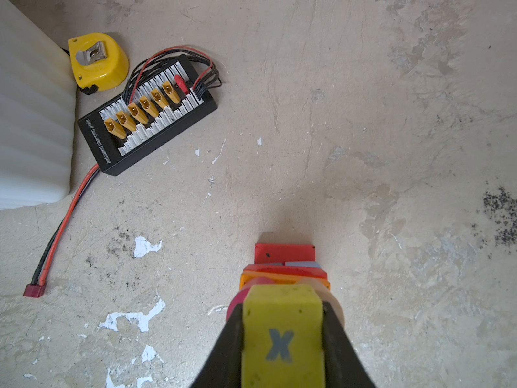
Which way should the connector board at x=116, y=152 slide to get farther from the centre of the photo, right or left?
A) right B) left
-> B
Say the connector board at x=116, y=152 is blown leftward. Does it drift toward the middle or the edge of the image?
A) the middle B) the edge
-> B
